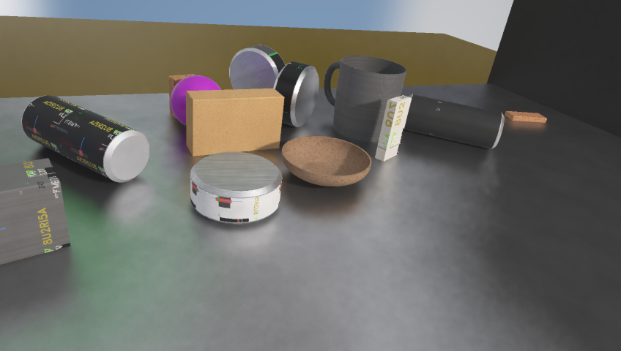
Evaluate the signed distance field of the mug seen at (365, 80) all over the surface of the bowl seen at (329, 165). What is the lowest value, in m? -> 0.07 m.
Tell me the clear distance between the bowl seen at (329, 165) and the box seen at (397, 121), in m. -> 0.04 m.
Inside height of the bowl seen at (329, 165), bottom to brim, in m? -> 0.02 m.
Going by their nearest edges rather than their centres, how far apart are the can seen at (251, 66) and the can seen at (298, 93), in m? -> 0.02 m.
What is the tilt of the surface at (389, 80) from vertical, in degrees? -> 0°.
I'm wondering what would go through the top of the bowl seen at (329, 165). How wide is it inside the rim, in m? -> 0.10 m.
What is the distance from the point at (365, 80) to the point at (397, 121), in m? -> 0.07 m.
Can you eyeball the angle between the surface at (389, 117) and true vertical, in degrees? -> 1°.
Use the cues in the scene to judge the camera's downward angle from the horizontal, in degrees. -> 28°.
